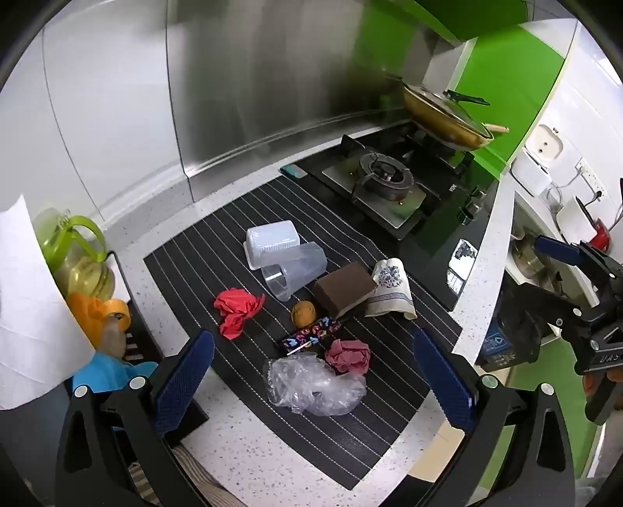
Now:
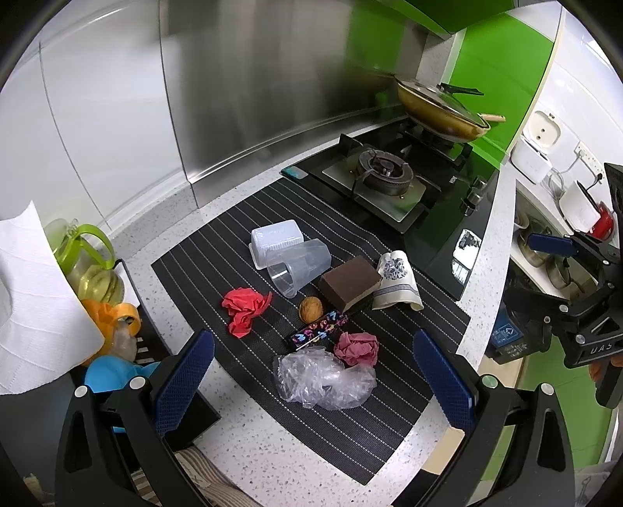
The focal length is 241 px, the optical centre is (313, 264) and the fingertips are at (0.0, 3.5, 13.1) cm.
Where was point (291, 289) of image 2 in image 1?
[284, 292]
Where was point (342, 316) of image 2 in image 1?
[335, 323]
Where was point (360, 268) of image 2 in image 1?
[355, 274]
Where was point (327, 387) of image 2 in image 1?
[317, 393]
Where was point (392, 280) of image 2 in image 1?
[387, 288]
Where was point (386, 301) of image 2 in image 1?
[379, 309]
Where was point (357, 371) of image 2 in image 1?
[347, 378]
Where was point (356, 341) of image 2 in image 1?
[348, 349]
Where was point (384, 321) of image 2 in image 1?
[376, 328]
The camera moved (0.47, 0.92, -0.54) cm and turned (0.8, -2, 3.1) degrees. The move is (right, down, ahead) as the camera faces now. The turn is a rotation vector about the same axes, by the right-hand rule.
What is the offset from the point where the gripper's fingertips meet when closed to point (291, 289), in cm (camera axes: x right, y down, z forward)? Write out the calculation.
Match in image 1: (284, 292)
Lens distortion: small
Without the rotation = (284, 292) rotated by (-0.8, 2, -3.1) degrees = (294, 297)
Parallax in y = 297 - 289 = 8 px, too small to triangulate
Estimated depth ≈ 30.4 cm
Right of the camera = (x - centre x) × depth / focal length = (291 - 313) × 30.4 / 241 = -2.8 cm
Down from the camera = (y - centre y) × depth / focal length = (289 - 264) × 30.4 / 241 = 3.2 cm
Offset = (right, down, depth) - fingertips = (-2.8, 3.2, 30.4) - (0.0, 3.5, 13.1) = (-2.8, -0.3, 17.3) cm
Would the fingertips close on that exact spot? no
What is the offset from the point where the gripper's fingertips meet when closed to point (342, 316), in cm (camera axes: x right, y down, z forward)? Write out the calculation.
Match in image 1: (335, 323)
Lens distortion: small
Without the rotation = (335, 323) rotated by (-0.8, 2, -3.1) degrees = (347, 325)
Parallax in y = 325 - 316 = 9 px, too small to triangulate
Estimated depth ≈ 29.0 cm
Right of the camera ≈ 3.6 cm
Down from the camera ≈ 6.4 cm
Offset = (right, down, depth) - fingertips = (3.6, 6.4, 29.0) - (0.0, 3.5, 13.1) = (3.6, 2.9, 15.9) cm
Would the fingertips close on that exact spot? no
